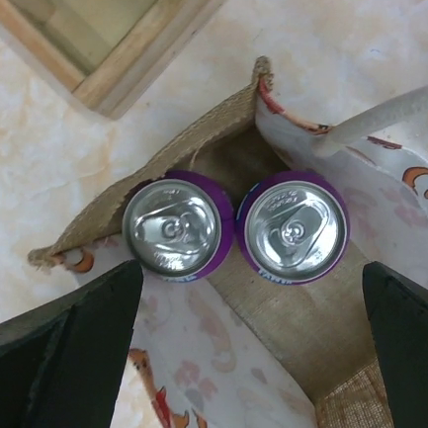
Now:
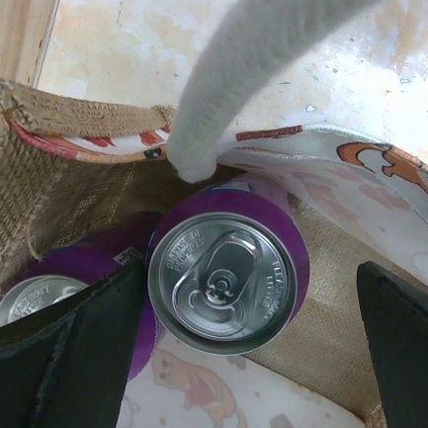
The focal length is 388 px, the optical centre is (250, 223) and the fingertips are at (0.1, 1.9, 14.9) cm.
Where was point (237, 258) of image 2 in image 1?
[311, 218]
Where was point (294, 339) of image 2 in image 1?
[284, 320]
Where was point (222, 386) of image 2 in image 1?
[223, 331]
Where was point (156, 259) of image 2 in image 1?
[261, 199]
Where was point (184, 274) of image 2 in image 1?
[274, 215]
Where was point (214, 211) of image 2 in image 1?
[313, 183]
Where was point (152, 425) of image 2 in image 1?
[180, 326]
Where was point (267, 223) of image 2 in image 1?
[340, 204]
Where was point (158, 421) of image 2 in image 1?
[182, 327]
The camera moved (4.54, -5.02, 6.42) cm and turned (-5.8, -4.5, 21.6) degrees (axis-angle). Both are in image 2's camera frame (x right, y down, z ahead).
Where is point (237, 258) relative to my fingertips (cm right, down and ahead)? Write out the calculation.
Same point in image 1: (311, 218)
Lens distortion: small
Corrected for the turn = (311, 218) rotated by (5.8, 4.5, -21.6) degrees = (329, 151)
Disparity in y = 151 − 258 = -107 px
Pixels from centre = 151 − 223 = -72 px
Depth = (focal length × move down − pixels from centre × move ahead) / disparity = (388 × (-5.02) − (-72) × 6.42) / (-107) = (-1947.76 − (-462.24)) / (-107) = -1485.52 / (-107) = 13.9 cm
Right of the camera = (x − centre x) × depth / focal length = (237 − 250) × 13.9 / 388 = -0.5 cm
Down from the camera = (y − centre y) × depth / focal length = (258 − 223) × 13.9 / 388 = 1.3 cm
From the fingertips = (right, down, depth) − fingertips = (-0.5, 1.3, 13.9) − (0.1, 1.9, 14.9) = (-0.6, -0.6, -1.0) cm
Between the fingers? maybe
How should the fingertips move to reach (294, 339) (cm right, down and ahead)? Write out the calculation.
Same point in image 1: (284, 320)
Lens distortion: small
Corrected for the turn = (284, 320) rotated by (5.8, 4.5, -21.6) degrees = (339, 256)
Disparity in y = 256 − 339 = -83 px
Pixels from centre = 256 − 223 = 33 px
Depth = (focal length × move down − pixels from centre × move ahead) / disparity = (388 × (-5.02) − 33 × 6.42) / (-83) = (-1947.76 − 211.86) / (-83) = -2159.62 / (-83) = 26.0 cm
Right of the camera = (x − centre x) × depth / focal length = (294 − 250) × 26.0 / 388 = 2.9 cm
Down from the camera = (y − centre y) × depth / focal length = (339 − 223) × 26.0 / 388 = 7.8 cm
From the fingertips = (right, down, depth) − fingertips = (2.9, 7.8, 26.0) − (0.1, 1.9, 14.9) = (2.8, 5.9, 11.1) cm
Between the fingers? no
